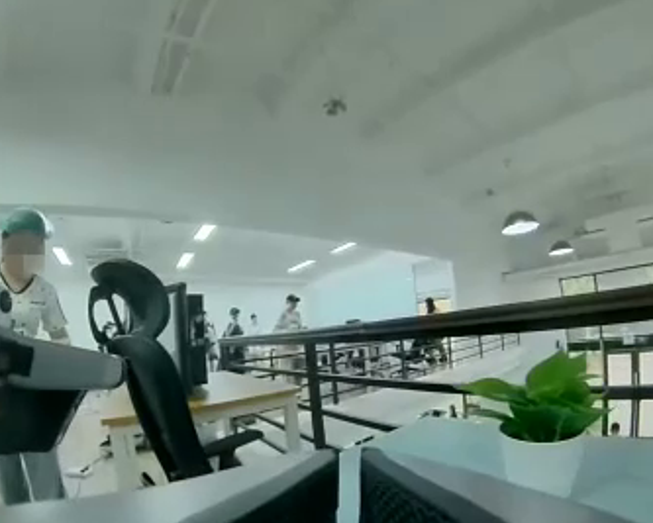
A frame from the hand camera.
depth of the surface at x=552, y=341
610.9 centimetres
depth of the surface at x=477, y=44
260.9 centimetres
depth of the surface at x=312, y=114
361.9 centimetres
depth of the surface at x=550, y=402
25.7 centimetres
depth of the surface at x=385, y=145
432.8 centimetres
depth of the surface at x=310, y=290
585.4 centimetres
